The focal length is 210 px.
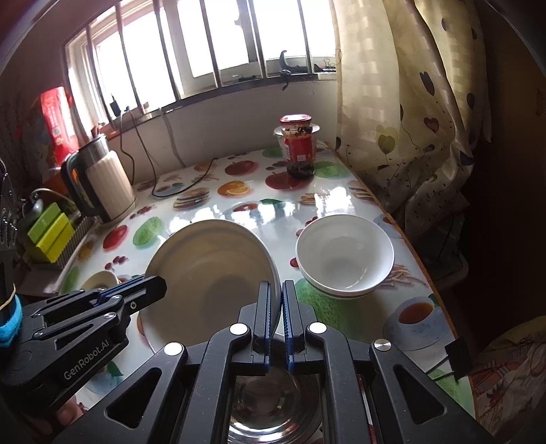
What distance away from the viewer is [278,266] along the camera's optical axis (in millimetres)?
291

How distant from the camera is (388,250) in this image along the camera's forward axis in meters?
0.21

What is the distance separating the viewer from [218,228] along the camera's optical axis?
0.497 ft

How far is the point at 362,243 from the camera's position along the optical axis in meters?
0.24

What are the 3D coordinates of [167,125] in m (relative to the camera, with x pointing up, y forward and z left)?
(0.344, 0.556, 0.342)

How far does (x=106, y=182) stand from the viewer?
403mm

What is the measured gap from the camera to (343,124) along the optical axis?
1.677 feet

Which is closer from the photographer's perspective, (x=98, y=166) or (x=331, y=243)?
(x=331, y=243)

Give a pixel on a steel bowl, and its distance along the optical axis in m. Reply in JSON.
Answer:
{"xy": [273, 406], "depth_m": 0.155}

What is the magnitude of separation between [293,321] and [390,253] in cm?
17.1

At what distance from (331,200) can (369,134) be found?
0.25 meters

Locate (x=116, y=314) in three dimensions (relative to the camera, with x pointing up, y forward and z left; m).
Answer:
(-0.045, 0.083, 0.084)

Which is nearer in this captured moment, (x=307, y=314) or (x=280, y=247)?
(x=307, y=314)

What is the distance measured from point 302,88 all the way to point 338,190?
14.78 inches

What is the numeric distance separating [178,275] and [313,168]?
0.38 metres

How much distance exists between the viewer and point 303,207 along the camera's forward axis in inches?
14.86

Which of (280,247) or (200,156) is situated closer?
(280,247)

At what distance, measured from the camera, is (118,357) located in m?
0.20

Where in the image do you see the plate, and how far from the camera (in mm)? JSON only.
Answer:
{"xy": [212, 273], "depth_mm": 159}
